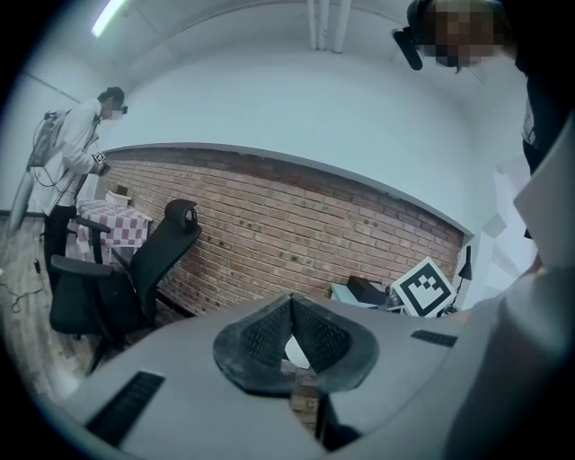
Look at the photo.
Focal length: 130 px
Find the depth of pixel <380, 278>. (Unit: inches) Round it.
32 in
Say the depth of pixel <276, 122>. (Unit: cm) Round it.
74 cm
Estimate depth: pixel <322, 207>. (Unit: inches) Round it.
33 in
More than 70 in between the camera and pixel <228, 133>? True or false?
false
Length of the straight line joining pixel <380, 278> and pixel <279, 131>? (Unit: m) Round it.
1.17 m
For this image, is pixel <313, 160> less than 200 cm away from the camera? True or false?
true
